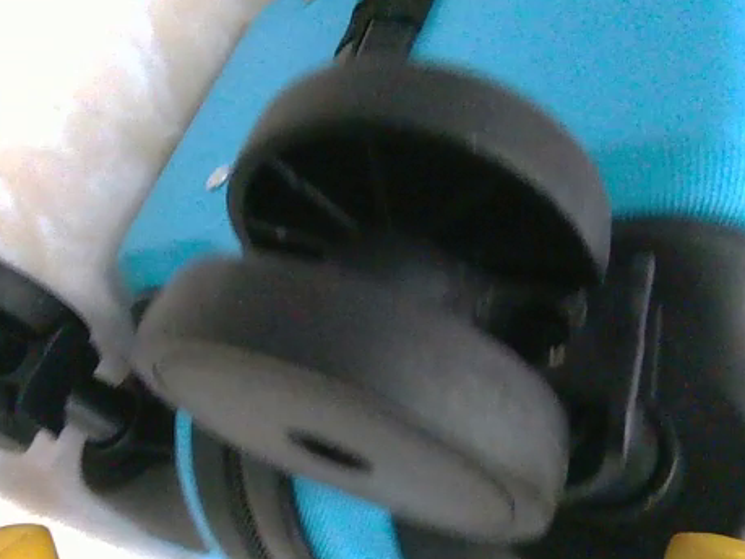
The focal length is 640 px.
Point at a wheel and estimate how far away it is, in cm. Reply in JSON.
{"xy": [366, 389], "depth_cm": 6.3}
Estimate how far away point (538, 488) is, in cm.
7.0
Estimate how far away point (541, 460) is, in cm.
6.9
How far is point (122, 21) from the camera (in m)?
0.258
